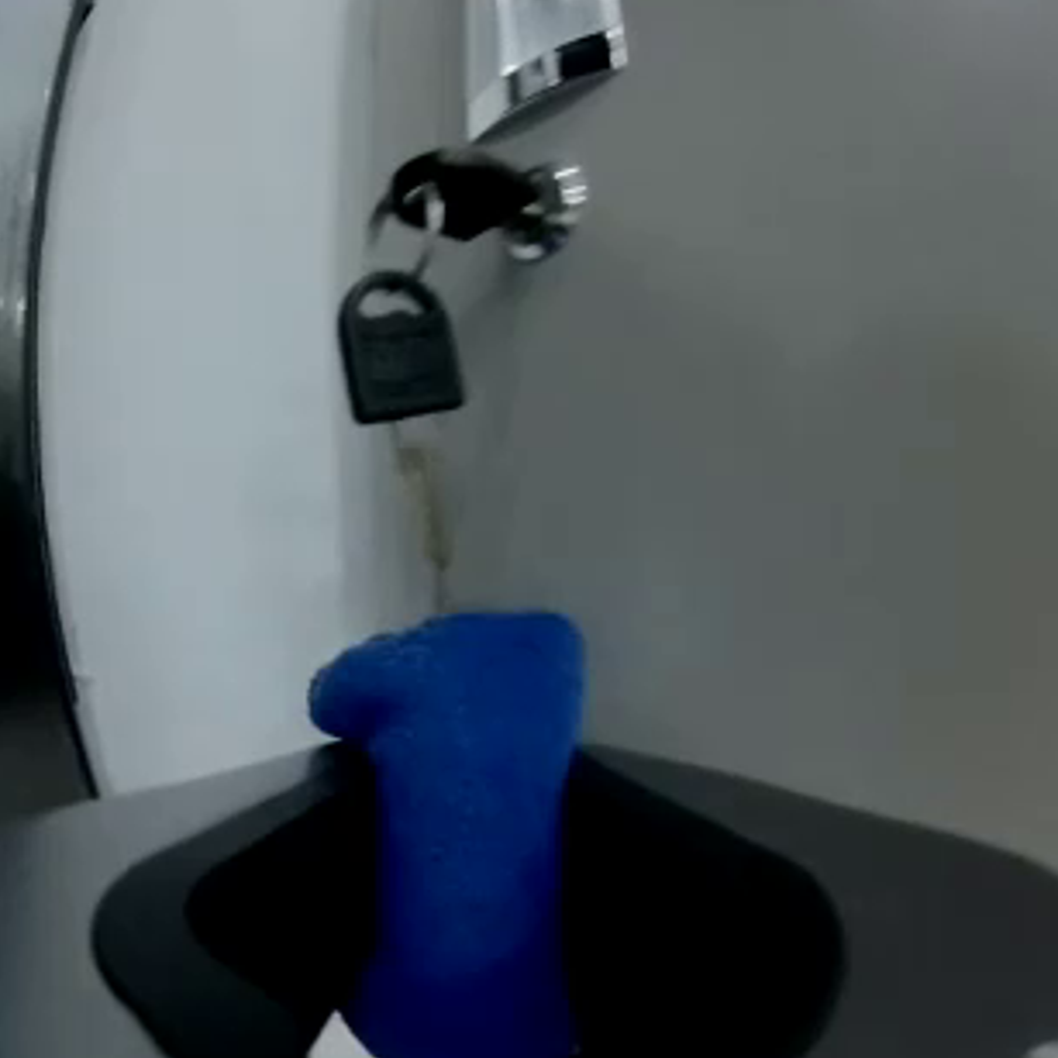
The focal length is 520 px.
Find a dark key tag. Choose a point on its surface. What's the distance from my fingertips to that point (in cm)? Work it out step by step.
Where the fingertips would meet: at (430, 739), depth ≈ 10.7 cm
Dark key tag: at (398, 353), depth ≈ 8.3 cm
Ahead = object depth - fingertip depth = 8.3 - 10.7 = -2.4 cm
Right of the fingertips ≈ -0.4 cm
Down from the fingertips ≈ -7.6 cm
Distance = √(ahead² + right² + down²) = √((-2.4)² + (-0.4)² + (-7.6)²) = 8.0 cm
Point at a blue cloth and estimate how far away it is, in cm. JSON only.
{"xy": [453, 828], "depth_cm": 7.3}
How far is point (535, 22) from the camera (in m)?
0.095
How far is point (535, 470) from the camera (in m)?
0.109
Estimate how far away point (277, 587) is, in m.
0.168
